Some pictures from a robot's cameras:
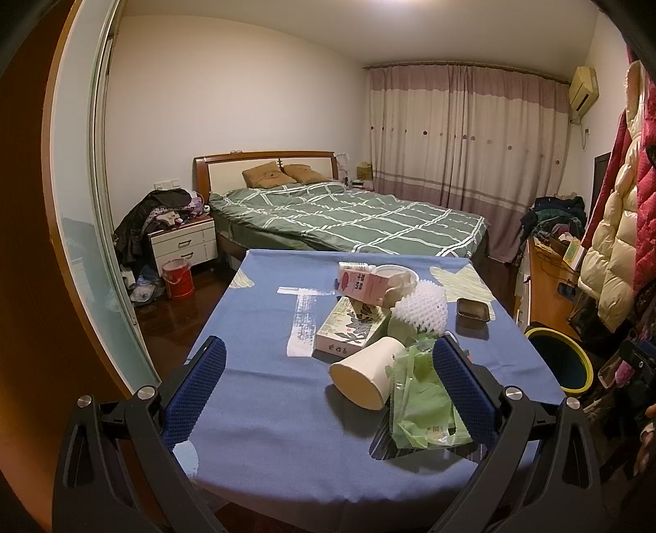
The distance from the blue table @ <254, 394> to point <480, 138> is 337 centimetres.
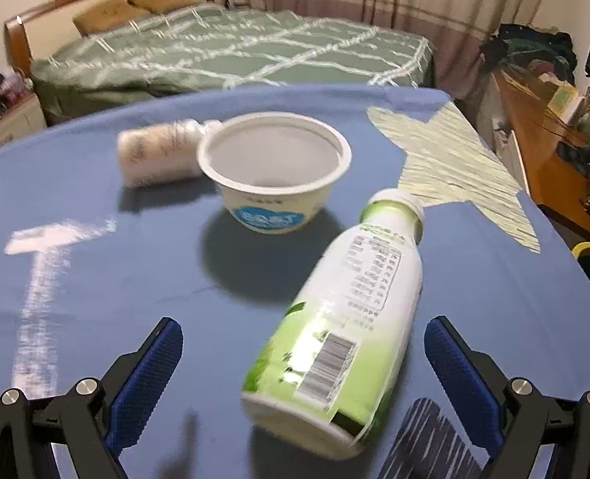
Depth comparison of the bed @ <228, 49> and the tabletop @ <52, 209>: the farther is the bed.
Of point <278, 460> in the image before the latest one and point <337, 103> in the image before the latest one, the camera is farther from point <337, 103> in the image before the latest one.
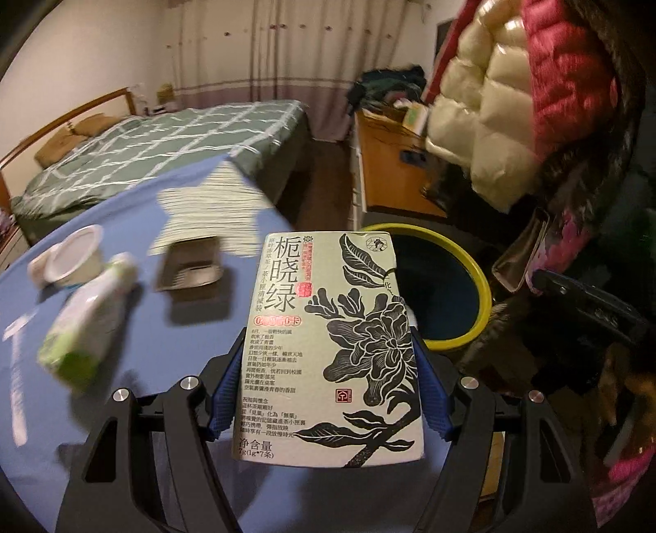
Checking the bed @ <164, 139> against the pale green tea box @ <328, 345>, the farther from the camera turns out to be the bed.
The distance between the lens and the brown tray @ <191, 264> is 24 centimetres.
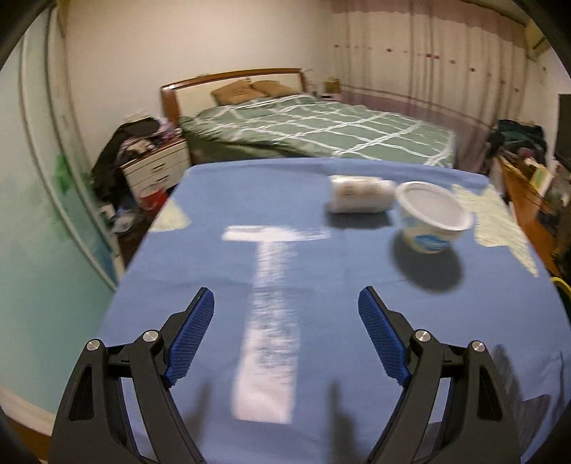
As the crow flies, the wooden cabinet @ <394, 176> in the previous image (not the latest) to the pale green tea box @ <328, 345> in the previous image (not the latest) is 86 centimetres.
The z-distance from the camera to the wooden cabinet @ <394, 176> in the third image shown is 83 centimetres.
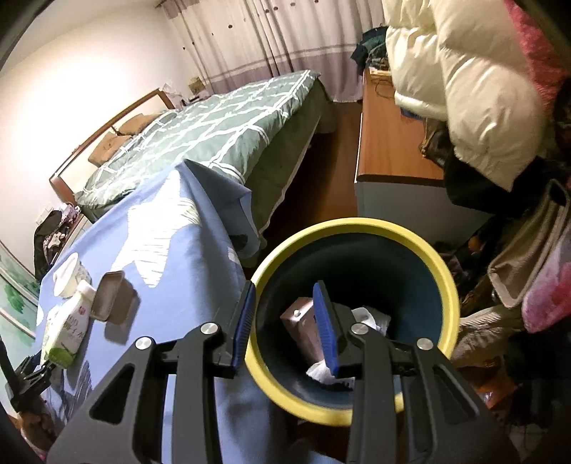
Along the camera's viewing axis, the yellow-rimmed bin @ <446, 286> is 17 centimetres out.
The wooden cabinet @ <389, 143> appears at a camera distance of 56 centimetres.
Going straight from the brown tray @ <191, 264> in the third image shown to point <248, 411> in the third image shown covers 21 centimetres.
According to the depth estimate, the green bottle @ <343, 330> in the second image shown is 10 centimetres from the camera.
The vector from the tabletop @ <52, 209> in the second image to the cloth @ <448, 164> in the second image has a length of 37 centimetres.
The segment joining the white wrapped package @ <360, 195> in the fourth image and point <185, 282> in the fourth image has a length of 21 centimetres.
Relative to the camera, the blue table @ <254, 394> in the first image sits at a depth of 28 centimetres.
